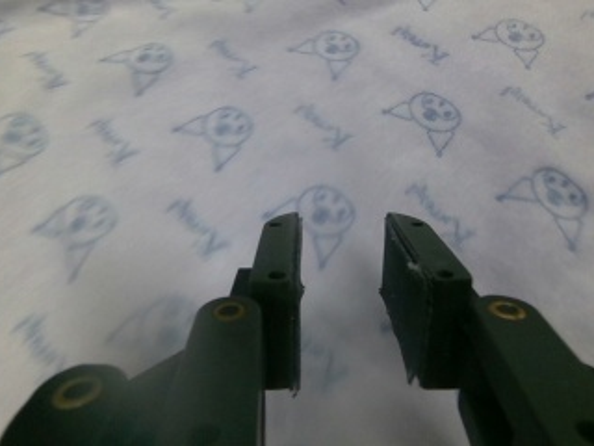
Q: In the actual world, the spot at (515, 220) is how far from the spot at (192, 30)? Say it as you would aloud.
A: One hundred seventy-eight millimetres.
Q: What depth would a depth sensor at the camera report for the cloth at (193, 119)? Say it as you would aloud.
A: One hundred eighty-three millimetres.
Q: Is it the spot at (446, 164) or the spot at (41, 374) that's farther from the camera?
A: The spot at (446, 164).
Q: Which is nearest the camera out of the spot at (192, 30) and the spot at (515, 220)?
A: The spot at (515, 220).
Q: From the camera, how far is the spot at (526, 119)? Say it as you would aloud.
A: One hundred seventy-three millimetres.
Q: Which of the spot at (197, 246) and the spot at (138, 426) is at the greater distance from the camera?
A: The spot at (197, 246).
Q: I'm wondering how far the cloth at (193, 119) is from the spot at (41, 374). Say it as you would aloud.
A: One hundred fifteen millimetres.
